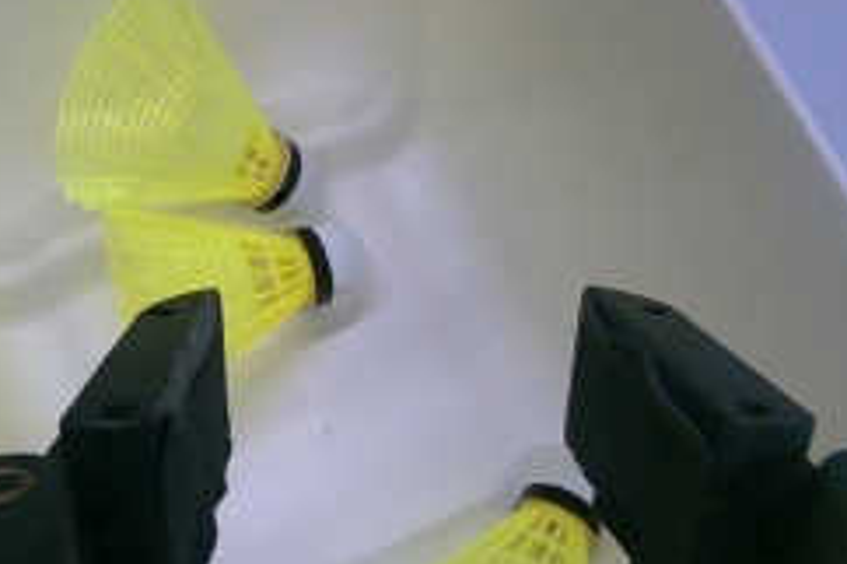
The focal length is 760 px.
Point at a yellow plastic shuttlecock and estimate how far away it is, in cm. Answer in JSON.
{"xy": [274, 271], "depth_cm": 23.3}
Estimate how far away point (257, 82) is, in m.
0.27
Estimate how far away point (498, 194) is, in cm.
25.1
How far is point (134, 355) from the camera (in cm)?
9.2
